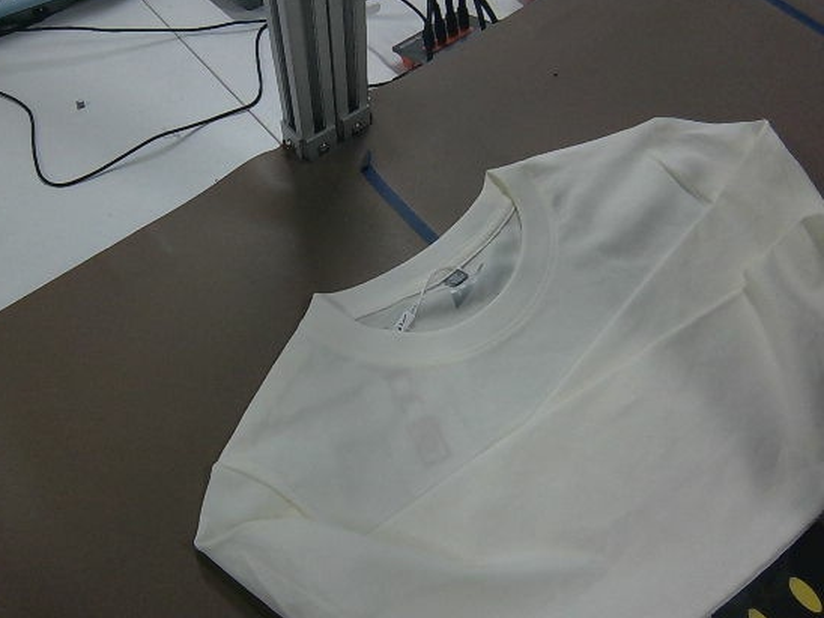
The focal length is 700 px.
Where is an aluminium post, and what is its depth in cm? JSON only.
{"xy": [313, 48], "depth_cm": 46.0}
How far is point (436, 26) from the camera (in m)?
0.703
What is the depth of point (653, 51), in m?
0.588
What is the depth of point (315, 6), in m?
0.436
